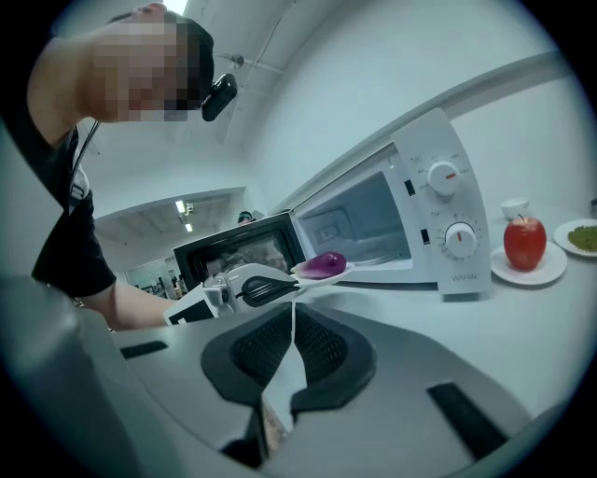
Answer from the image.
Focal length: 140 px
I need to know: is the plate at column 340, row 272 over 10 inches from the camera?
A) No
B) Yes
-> A
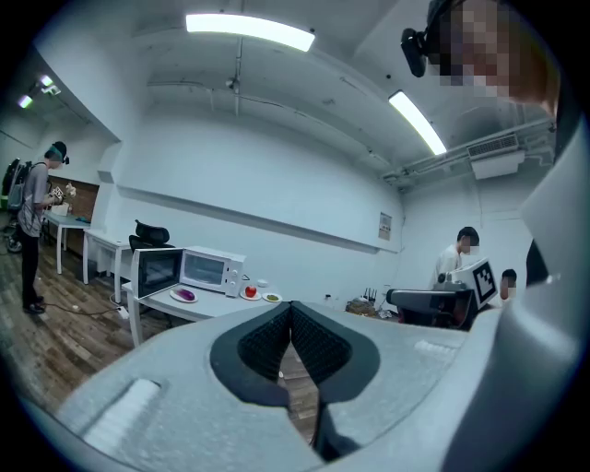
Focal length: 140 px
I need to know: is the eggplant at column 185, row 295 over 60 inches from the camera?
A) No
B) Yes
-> A
